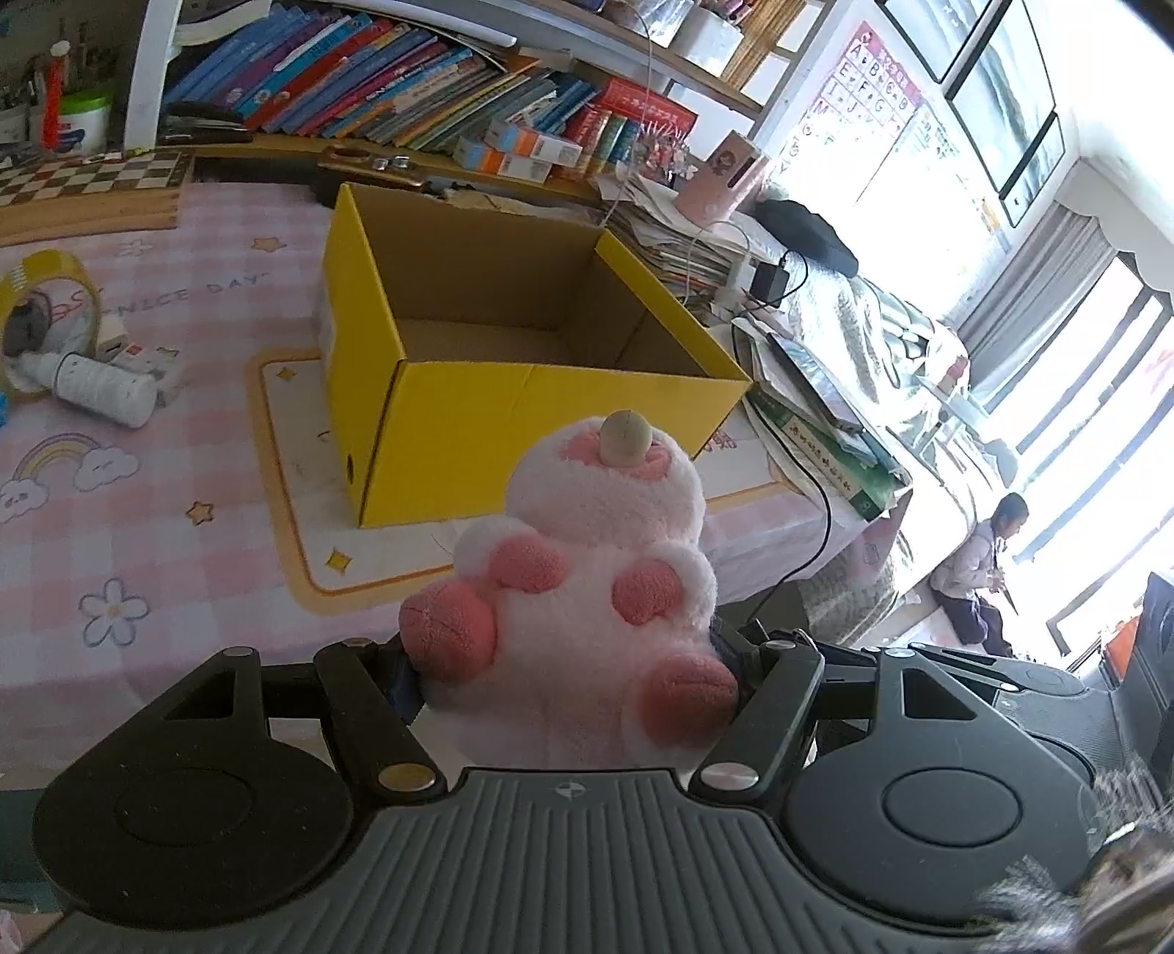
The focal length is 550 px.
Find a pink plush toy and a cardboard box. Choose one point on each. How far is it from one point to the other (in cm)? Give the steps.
Pink plush toy: pixel (564, 647), depth ≈ 10.6 cm
Cardboard box: pixel (511, 137), depth ≈ 66.0 cm
Offset in the image plane ≈ 53.3 cm
Depth offset = 66.0 - 10.6 = 55.4 cm
Total distance = sqrt(offset in the image plane^2 + depth offset^2) = sqrt(53.3^2 + 55.4^2) = 76.9 cm
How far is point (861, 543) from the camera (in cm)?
78.2
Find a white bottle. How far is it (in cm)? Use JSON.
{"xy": [111, 392], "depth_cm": 23.0}
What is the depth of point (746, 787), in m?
0.06
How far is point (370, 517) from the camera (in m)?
0.28
